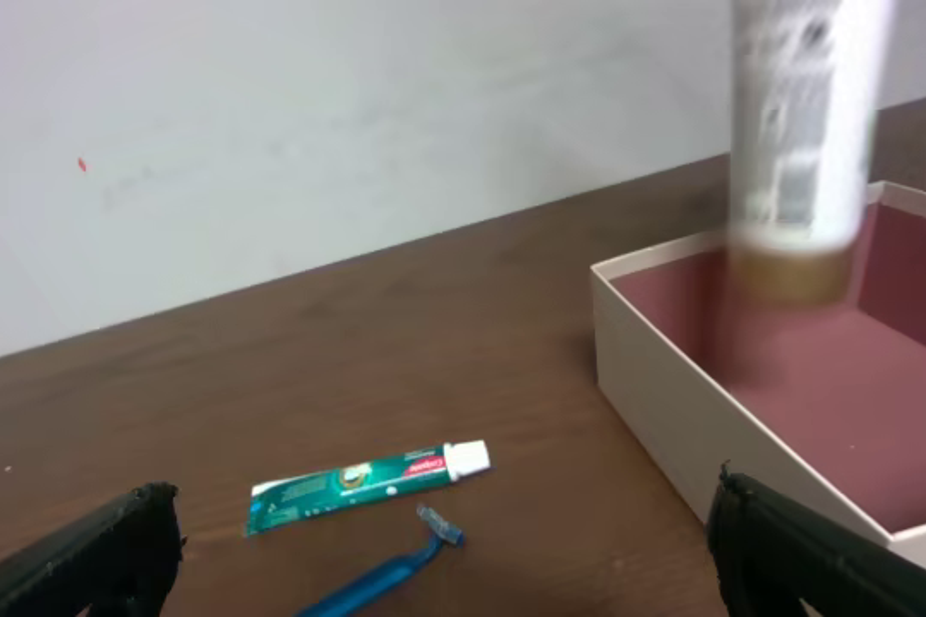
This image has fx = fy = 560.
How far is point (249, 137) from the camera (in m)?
0.537
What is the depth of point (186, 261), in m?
0.583
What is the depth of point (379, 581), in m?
0.271
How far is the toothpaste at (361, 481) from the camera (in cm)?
32.8
